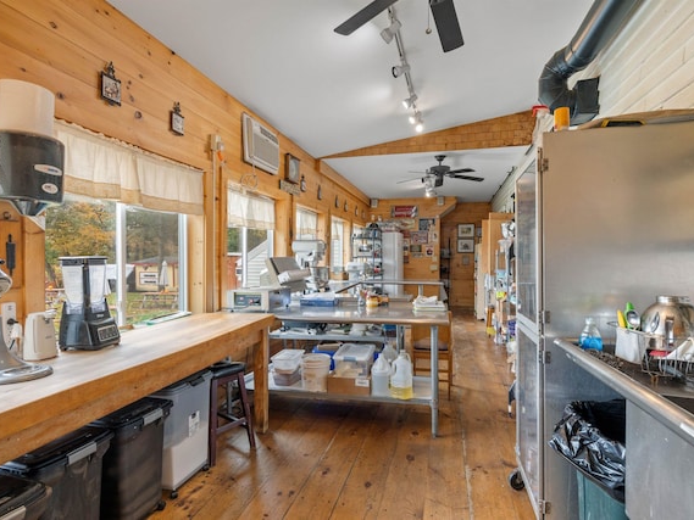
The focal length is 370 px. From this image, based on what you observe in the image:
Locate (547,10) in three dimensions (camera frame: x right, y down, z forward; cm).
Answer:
(150, -187, 273)

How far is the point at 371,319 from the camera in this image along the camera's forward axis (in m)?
2.85

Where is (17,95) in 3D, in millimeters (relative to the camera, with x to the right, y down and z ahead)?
(-1418, -710, 1642)

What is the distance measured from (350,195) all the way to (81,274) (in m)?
6.43

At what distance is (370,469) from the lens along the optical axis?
230 centimetres

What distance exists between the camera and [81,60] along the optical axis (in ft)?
6.90

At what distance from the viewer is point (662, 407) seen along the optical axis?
815 mm

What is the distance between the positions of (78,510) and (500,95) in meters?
4.86

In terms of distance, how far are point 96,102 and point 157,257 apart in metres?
1.15

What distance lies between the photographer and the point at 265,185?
4.18m

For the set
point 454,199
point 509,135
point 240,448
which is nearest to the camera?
point 240,448

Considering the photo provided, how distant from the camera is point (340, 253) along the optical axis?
26.0 ft

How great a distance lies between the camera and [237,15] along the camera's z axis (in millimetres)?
2402

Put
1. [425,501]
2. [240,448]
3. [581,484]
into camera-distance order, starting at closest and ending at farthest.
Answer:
[581,484] → [425,501] → [240,448]

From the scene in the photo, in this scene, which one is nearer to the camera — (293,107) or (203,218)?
(203,218)

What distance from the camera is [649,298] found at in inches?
57.2

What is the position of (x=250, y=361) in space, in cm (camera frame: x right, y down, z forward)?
(-95, 100, 369)

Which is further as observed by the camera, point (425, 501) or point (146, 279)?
point (146, 279)

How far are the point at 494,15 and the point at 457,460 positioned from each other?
3.19 meters

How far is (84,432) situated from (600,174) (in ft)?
8.16

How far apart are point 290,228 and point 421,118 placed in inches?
82.3

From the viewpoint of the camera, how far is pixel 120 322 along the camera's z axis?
252cm

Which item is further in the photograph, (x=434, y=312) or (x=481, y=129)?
(x=481, y=129)
